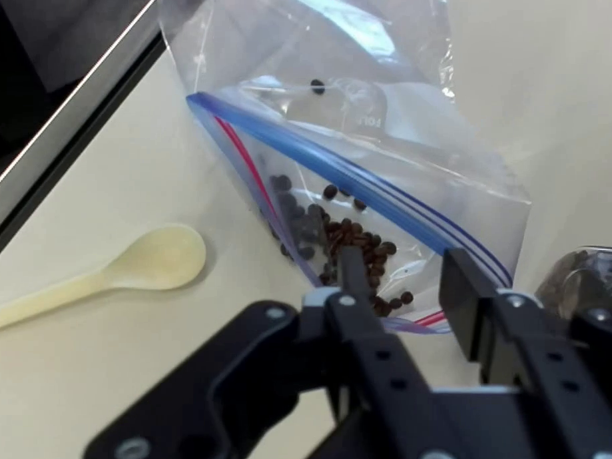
how much deeper in the frame is point (x=34, y=41) than the pale spoon at pixel (x=164, y=259) -> 87.8 centimetres
Which object, point (x=126, y=294) or point (x=407, y=239), has more distance to the camera? -> point (x=407, y=239)
Is point (x=431, y=429) at a shallower depth than point (x=143, y=70)? (Y/N) -> Y
